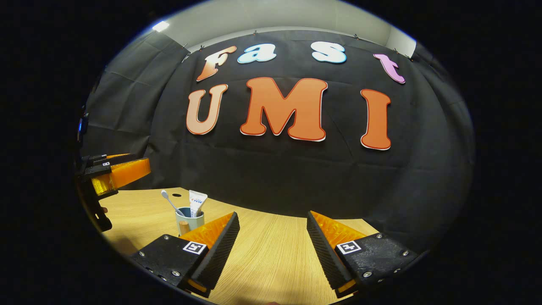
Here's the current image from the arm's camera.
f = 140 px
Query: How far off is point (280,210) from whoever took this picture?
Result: 19.9 inches.
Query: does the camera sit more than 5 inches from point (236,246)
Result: Yes.
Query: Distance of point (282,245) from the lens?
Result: 11.3 inches.
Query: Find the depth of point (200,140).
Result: 21.8 inches.
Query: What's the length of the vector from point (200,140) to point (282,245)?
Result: 22.1 inches.
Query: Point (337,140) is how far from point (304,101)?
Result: 7.5 inches.
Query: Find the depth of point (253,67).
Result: 18.2 inches.
